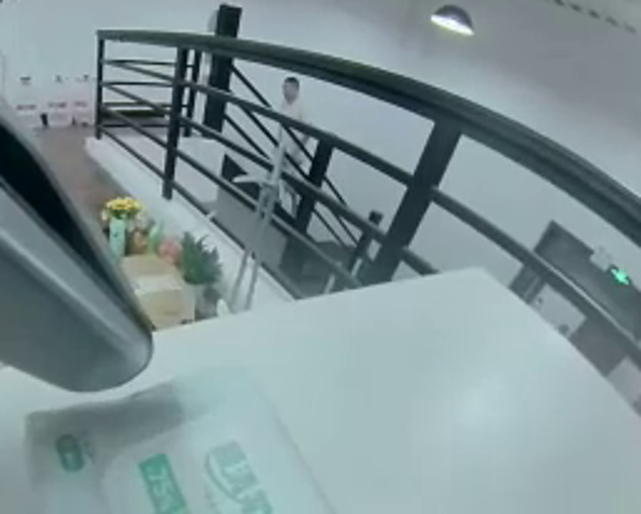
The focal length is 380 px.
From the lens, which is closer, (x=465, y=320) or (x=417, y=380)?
(x=417, y=380)

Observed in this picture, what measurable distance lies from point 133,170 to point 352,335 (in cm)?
259.6

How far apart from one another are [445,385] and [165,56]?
4689 mm

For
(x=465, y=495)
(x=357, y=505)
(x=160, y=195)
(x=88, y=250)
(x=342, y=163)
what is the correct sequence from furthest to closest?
(x=342, y=163)
(x=160, y=195)
(x=465, y=495)
(x=357, y=505)
(x=88, y=250)

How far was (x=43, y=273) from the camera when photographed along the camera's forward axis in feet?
0.227

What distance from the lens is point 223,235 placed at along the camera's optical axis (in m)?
1.750

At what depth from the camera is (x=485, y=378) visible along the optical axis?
0.353 m

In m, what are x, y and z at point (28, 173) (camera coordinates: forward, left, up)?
(0.108, 0.095, 0.036)

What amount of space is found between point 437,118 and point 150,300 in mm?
1091

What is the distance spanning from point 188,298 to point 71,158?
7.939 feet

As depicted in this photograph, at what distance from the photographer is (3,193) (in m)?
0.070

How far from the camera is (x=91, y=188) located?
8.188 ft

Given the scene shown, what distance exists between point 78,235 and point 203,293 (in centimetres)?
152.9

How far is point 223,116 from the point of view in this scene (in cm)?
377.0

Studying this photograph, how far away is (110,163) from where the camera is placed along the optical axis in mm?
2556

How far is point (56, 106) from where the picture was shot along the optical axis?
11.641 feet

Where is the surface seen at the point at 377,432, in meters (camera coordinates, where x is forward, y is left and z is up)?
(0.242, -0.044, -0.113)

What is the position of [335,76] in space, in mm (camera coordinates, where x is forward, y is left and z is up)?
(1213, -66, 548)

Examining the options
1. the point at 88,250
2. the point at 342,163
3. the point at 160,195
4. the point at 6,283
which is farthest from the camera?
the point at 342,163

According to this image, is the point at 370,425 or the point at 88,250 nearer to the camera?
the point at 88,250

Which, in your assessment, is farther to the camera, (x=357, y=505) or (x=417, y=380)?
(x=417, y=380)

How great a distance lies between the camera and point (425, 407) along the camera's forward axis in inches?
11.14

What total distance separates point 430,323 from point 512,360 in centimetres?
10.5
